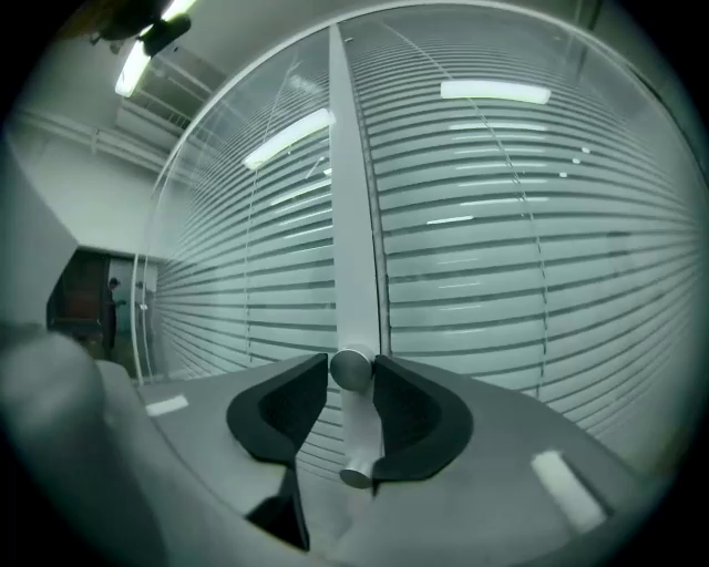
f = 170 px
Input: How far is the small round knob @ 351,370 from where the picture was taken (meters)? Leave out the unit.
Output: 0.103
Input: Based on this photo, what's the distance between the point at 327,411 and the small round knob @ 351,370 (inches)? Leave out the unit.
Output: 4.2
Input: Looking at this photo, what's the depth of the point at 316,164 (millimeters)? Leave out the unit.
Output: 192
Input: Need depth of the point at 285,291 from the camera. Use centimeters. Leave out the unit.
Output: 19.0
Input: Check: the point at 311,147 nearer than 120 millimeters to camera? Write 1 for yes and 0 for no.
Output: 0
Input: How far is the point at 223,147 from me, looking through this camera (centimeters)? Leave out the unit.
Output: 31.9
